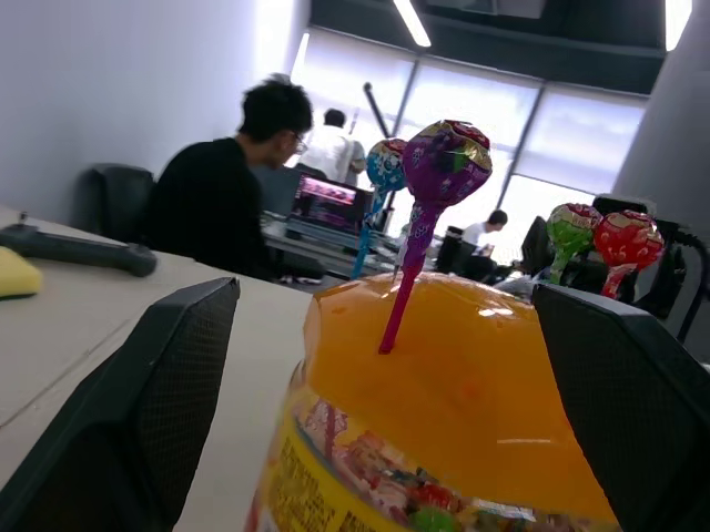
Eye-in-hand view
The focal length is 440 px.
**Question:** Work out which of point [442, 141] and point [29, 296] is closer to the camera.
**Answer:** point [442, 141]

**Question:** Point [464, 129] is how far from the camera? Round it. Write numbers in words.
**Answer:** twelve centimetres

**Question:** Along the viewing direction, how far away is point [295, 458]? Round it. Write numbers in words.
**Answer:** thirteen centimetres

